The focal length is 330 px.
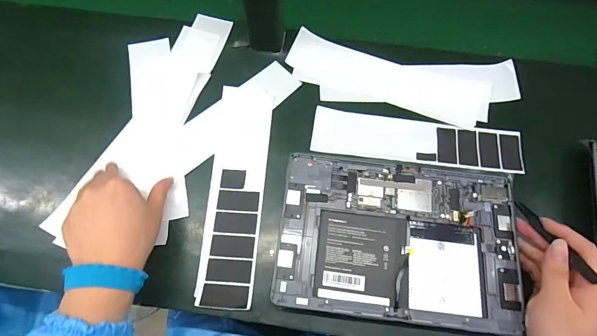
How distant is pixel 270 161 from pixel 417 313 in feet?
0.763

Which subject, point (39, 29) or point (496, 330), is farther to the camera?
point (39, 29)

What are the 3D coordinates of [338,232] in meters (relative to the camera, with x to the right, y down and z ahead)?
(0.043, 0.070, 0.360)

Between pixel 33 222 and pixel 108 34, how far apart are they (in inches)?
14.97

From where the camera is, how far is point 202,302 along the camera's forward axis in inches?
13.84

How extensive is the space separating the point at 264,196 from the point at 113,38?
0.456m

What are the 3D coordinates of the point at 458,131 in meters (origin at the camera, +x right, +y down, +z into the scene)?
(0.209, -0.047, 0.432)

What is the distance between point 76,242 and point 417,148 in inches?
15.28

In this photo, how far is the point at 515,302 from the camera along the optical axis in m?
0.337

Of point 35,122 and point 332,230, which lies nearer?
point 332,230

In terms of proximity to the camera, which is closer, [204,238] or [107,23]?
[204,238]

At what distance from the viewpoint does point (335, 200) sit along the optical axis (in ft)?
1.225

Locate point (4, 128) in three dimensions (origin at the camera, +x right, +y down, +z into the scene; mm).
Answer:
(-391, -52, 441)

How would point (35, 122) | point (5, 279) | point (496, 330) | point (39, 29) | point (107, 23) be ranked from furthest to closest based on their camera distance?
point (107, 23) → point (39, 29) → point (35, 122) → point (5, 279) → point (496, 330)

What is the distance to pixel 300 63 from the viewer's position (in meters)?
0.460

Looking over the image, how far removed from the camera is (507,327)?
0.326 metres

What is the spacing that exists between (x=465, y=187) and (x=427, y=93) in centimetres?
14.5

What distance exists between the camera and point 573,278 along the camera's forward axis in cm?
30.8

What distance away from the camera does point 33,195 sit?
402mm

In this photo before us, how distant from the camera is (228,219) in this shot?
390mm

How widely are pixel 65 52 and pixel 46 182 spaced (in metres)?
0.274

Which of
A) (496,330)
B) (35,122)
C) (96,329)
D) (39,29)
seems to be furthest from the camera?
(39,29)

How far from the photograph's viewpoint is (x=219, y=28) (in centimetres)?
48.2
